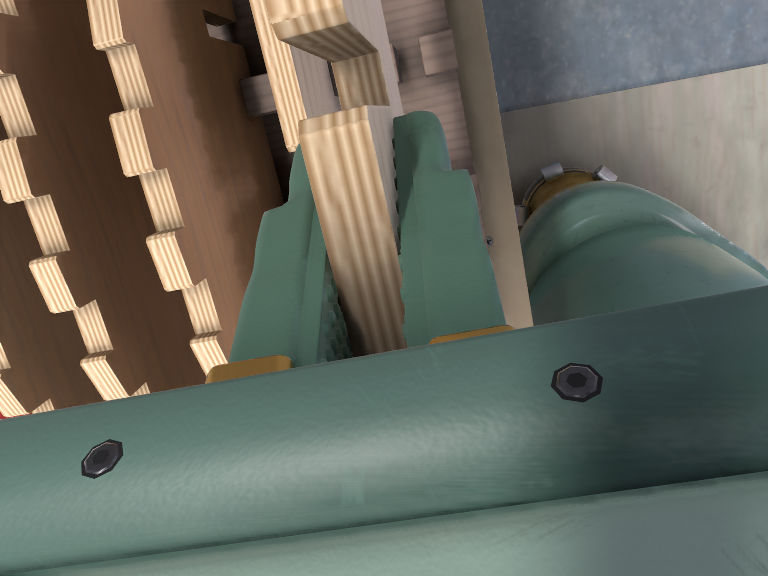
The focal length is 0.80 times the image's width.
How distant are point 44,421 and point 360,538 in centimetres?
4.4

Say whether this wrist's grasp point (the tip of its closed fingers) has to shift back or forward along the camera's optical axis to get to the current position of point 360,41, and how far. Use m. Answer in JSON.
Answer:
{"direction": "back", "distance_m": 0.026}

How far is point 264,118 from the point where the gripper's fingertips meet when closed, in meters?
0.244

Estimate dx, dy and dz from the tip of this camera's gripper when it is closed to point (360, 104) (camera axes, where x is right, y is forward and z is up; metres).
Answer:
(-0.004, 0.003, 0.014)

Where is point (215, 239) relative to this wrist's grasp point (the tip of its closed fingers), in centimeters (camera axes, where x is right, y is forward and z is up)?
(-7.1, 12.0, -1.0)

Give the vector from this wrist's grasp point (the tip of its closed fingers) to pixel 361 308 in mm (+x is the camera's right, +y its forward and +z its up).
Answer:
(-2, -41, -35)

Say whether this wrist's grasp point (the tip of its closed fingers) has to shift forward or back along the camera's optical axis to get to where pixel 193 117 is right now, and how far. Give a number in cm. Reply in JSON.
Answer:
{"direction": "forward", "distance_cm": 12.1}

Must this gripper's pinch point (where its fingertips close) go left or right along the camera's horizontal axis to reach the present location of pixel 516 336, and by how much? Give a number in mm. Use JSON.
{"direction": "right", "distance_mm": 16}

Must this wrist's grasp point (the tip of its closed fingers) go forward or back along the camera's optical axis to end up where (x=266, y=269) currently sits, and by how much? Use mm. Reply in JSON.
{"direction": "back", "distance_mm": 41}

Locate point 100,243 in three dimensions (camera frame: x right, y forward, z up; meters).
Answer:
(-0.125, 0.271, 0.020)

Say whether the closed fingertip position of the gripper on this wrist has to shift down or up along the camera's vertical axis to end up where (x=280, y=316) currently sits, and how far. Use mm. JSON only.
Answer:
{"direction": "down", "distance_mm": 36}

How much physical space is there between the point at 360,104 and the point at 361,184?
5.7cm

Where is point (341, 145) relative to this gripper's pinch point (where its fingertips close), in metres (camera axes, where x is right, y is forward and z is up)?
(-0.005, -0.049, -0.008)

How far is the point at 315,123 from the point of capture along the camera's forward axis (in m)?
0.102

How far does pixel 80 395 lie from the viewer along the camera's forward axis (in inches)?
12.46

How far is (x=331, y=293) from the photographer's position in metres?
0.103

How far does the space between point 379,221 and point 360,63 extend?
63 millimetres

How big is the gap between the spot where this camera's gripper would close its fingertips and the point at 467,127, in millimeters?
239

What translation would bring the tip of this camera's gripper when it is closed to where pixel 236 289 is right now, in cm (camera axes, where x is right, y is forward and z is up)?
(-6.5, 13.4, -3.2)

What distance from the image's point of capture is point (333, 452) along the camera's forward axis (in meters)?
0.060
